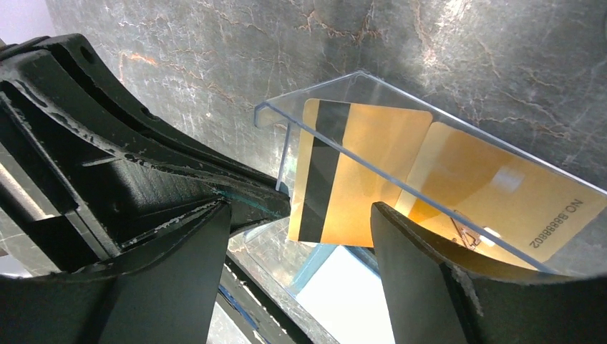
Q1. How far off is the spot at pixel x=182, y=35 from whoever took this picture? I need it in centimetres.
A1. Close to 23.6 cm.

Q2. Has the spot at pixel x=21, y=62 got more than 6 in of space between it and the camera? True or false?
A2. false

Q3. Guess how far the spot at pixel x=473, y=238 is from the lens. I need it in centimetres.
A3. 13.4 cm or so.

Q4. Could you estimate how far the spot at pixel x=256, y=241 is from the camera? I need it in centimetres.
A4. Roughly 29.8 cm.

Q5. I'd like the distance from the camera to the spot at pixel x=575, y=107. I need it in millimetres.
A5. The depth is 101 mm.

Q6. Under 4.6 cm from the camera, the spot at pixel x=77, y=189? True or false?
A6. false

